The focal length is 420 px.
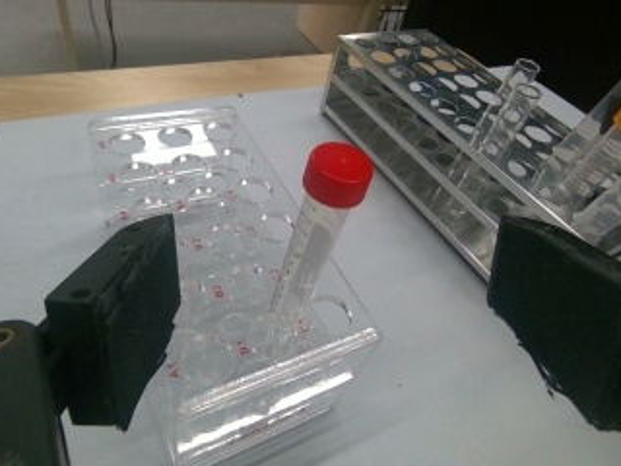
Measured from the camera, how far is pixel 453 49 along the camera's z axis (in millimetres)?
367

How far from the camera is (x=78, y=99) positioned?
0.361 meters

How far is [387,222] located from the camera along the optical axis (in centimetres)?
30.9

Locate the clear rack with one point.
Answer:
(173, 185)

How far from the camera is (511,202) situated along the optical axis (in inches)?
10.09

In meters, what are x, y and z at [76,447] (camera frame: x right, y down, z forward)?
(-0.099, 0.091, 0.171)

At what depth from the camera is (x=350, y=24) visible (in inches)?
71.81

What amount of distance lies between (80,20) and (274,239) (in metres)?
1.969

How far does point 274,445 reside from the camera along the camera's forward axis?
7.50 inches

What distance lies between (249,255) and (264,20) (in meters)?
2.394

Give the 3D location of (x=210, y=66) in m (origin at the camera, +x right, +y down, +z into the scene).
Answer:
(-0.109, -0.179, 0.448)

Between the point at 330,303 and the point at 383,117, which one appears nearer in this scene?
the point at 330,303

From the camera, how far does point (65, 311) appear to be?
0.202 ft

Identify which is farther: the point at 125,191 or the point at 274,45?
the point at 274,45

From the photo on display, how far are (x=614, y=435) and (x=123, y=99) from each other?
1.414 feet

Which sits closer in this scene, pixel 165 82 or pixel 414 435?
pixel 414 435

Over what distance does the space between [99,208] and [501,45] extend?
4.174 feet

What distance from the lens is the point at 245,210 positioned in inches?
7.52
